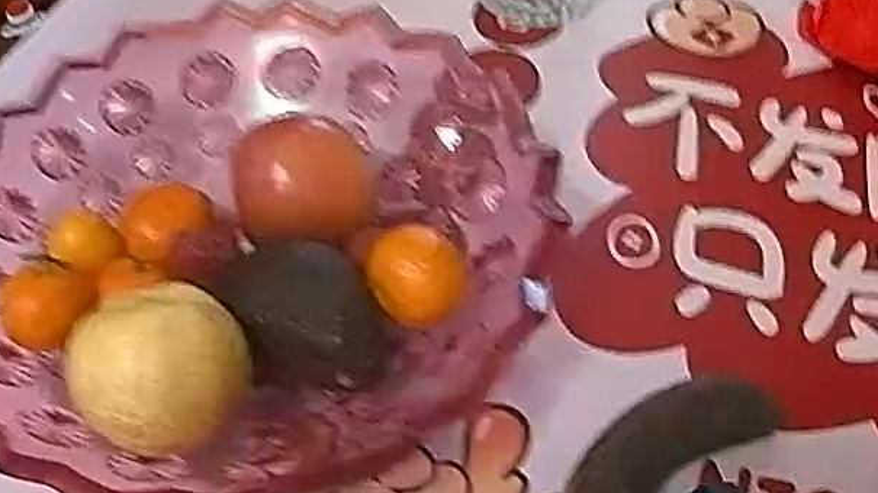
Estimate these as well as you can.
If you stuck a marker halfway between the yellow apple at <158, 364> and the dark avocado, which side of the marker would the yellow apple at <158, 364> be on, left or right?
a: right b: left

b

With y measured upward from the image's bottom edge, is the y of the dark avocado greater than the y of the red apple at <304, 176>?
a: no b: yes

a

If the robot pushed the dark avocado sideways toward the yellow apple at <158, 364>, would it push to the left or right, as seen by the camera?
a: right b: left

b

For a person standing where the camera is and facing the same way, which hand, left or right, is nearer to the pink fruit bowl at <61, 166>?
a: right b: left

b

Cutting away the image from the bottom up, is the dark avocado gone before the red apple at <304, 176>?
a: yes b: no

a

